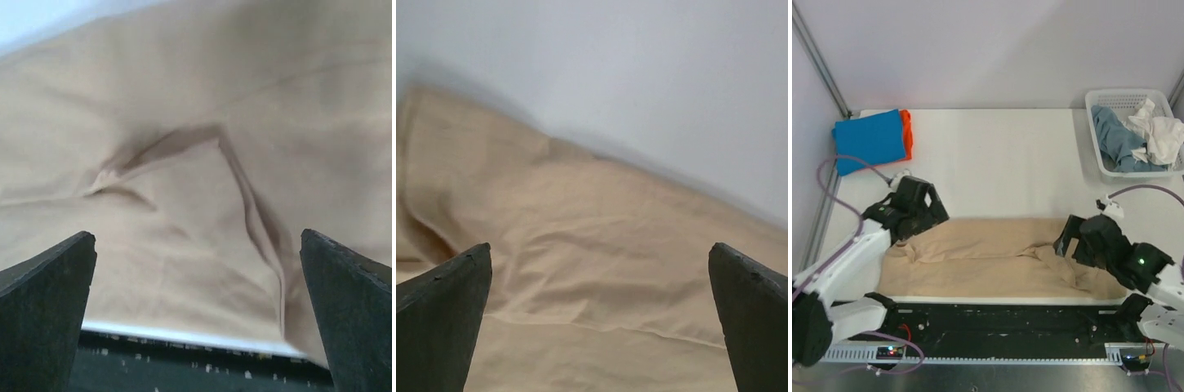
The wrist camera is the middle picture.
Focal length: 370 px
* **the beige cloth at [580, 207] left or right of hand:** Left.
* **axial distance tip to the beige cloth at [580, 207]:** 10.0cm.
